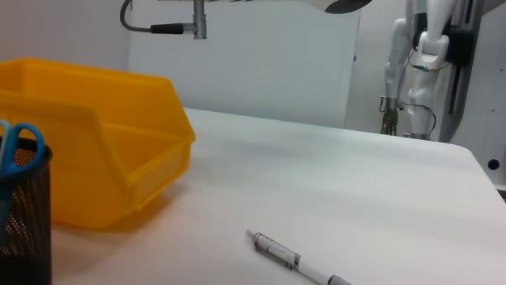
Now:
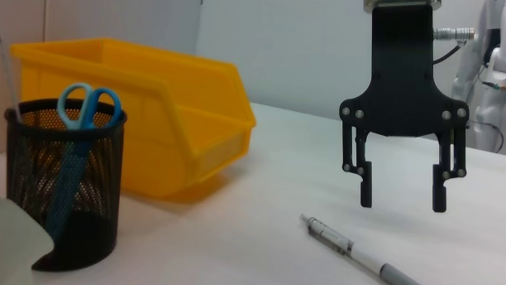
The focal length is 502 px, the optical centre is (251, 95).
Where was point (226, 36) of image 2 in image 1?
[159, 41]
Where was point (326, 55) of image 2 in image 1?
[262, 55]
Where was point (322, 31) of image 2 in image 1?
[256, 32]
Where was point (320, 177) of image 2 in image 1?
[264, 185]
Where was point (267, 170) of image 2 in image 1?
[210, 182]
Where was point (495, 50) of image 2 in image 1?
[423, 33]
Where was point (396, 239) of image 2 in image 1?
[341, 245]
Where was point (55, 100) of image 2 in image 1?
out of view
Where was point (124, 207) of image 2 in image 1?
[59, 243]
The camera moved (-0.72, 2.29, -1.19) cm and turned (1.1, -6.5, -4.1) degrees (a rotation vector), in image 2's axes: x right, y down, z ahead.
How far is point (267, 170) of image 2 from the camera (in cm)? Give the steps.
In image 1: (210, 182)
Lens distortion: small
Without the rotation = (210, 182) rotated by (-1.1, 6.5, 4.1) degrees = (260, 191)
Parallax in y = 191 − 170 = 21 px
Pixels from centre = 191 − 95 = 96 px
Depth = (focal length × move down − pixels from centre × move ahead) / parallax = (502 × 2.29 − 96 × (-1.19)) / 21 = (1149.58 − (-114.24)) / 21 = 1263.82 / 21 = 60.2 cm
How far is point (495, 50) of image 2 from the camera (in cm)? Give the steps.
In image 1: (423, 33)
Lens distortion: small
Without the rotation = (423, 33) rotated by (-1.1, 6.5, 4.1) degrees = (493, 55)
Parallax in y = 55 − 50 = 5 px, too small to triangulate
Depth by eye ≈ 180.7 cm
